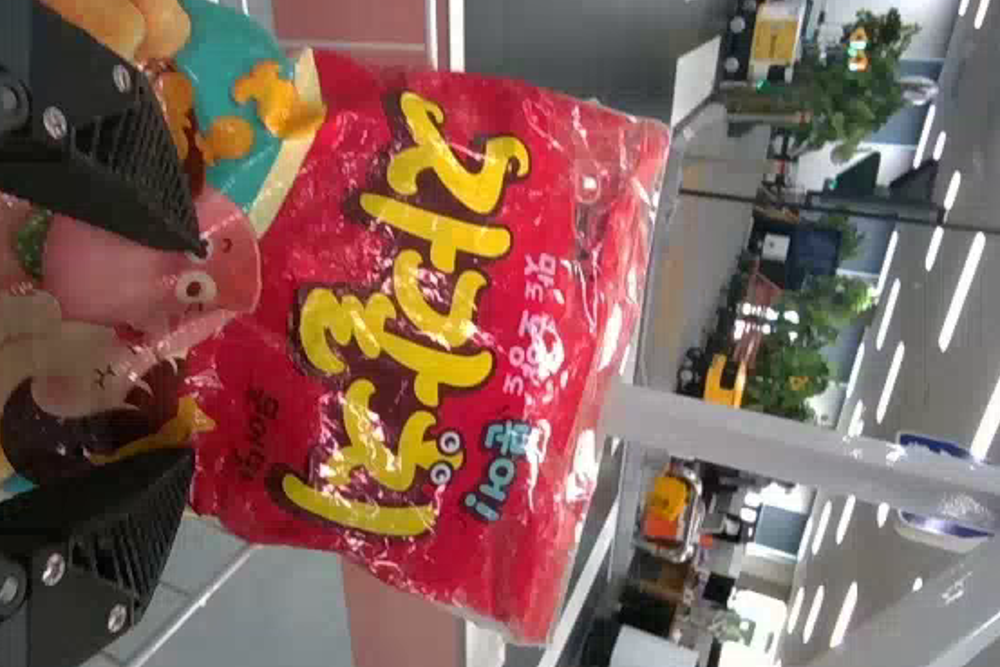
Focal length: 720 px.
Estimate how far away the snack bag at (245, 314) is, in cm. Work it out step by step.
Physical size ≈ 12.4 cm
Endpoints: (196, 509), (312, 51)
Size in pixels = √((312 − 196)² + (509 − 51)²) = 472 px
Depth = focal length × physical size / size in pixels = 720 × 12.4 / 472 = 18.9 cm
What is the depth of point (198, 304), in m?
0.172
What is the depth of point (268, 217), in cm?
17.8
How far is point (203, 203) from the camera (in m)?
0.171
